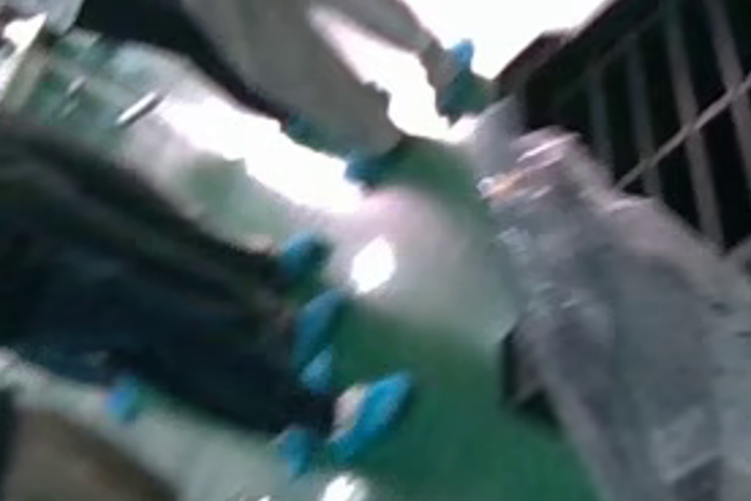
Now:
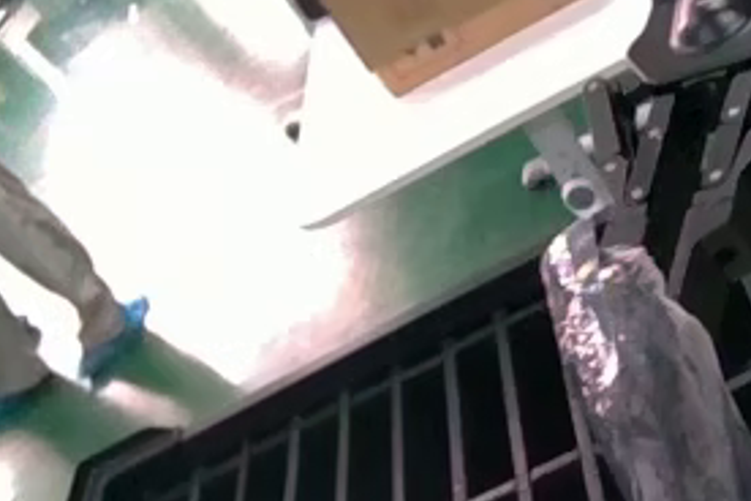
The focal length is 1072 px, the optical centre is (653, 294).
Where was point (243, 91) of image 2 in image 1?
out of view
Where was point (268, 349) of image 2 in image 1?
hidden
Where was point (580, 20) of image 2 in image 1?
out of view
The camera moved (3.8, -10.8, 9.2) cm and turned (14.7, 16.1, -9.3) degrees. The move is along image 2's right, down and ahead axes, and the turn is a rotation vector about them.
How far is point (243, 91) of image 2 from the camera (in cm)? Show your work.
In image 1: out of view, so can't triangulate
Estimated depth ≈ 374.9 cm
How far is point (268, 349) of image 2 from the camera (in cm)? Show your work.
In image 1: hidden, so can't triangulate
Estimated depth ≈ 245.3 cm
